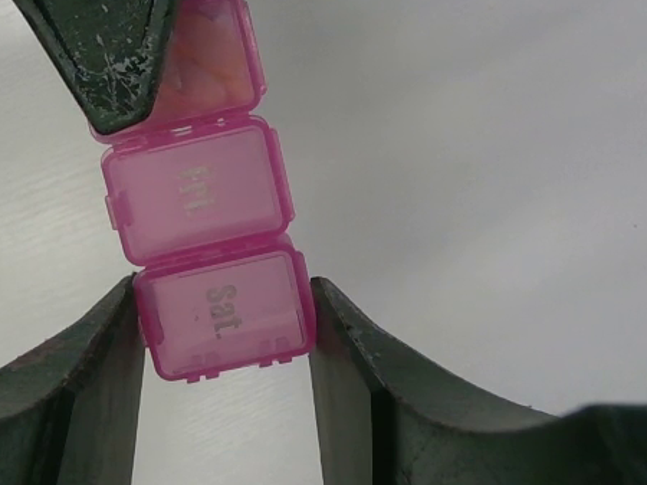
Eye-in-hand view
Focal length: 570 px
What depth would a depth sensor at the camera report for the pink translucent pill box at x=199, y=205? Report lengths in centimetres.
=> The z-distance from the camera to the pink translucent pill box at x=199, y=205 is 12.3 centimetres.
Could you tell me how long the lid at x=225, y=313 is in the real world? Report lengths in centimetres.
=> At full length, the lid at x=225, y=313 measures close to 3.9 centimetres.
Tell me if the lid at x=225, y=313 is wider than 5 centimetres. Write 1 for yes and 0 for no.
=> 0
